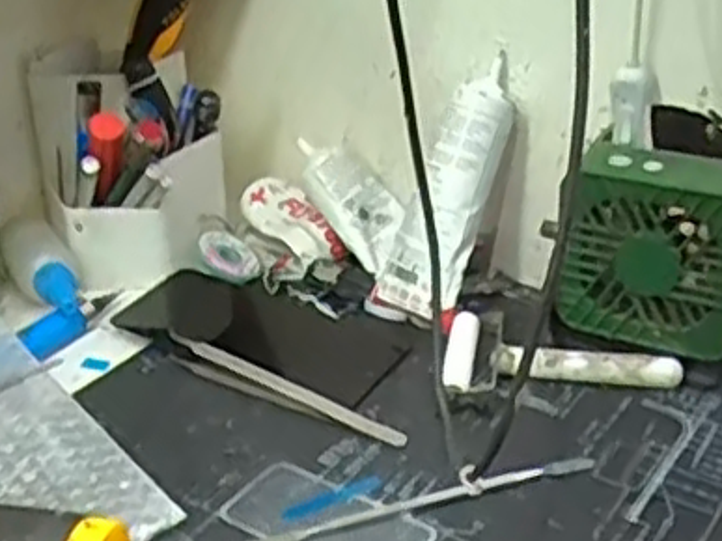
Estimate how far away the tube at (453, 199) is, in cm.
60.6
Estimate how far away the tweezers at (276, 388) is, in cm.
55.5
